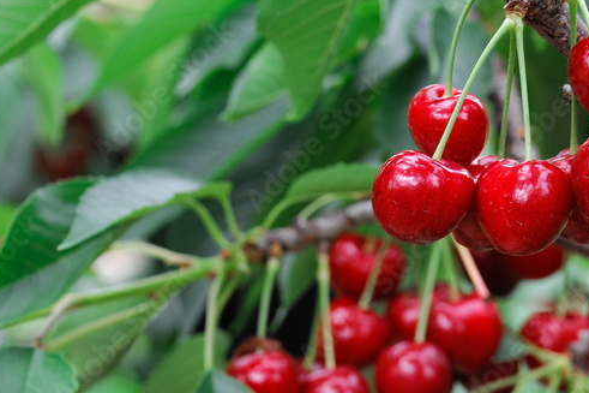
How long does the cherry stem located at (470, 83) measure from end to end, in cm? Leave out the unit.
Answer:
3.5
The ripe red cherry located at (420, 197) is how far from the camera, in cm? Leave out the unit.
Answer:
27.8
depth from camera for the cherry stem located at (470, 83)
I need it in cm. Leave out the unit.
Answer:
27.6
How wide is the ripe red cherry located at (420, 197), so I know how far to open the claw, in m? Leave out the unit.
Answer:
0.023
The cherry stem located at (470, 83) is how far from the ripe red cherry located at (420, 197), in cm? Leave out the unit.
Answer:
2.8
